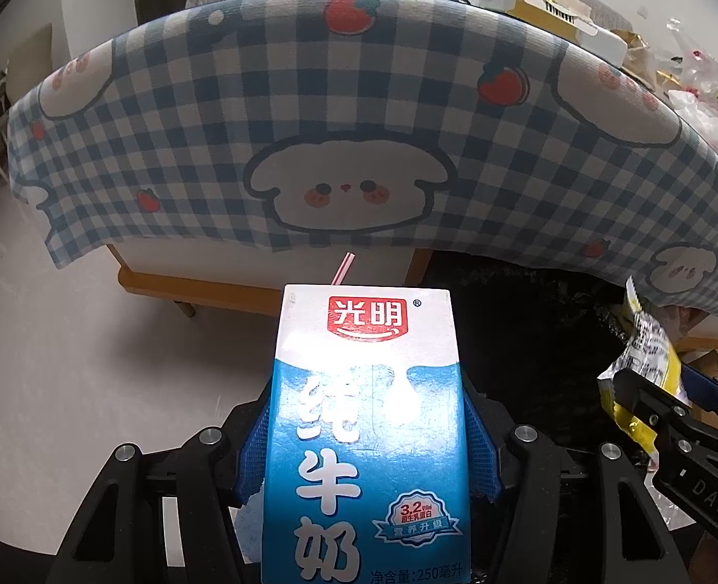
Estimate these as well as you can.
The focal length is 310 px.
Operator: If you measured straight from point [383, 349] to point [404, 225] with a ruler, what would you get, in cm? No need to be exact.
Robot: 12 centimeters.
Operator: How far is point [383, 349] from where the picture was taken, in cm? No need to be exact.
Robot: 10 centimeters.
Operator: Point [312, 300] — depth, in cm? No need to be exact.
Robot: 11 centimeters.
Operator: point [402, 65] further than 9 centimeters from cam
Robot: Yes.
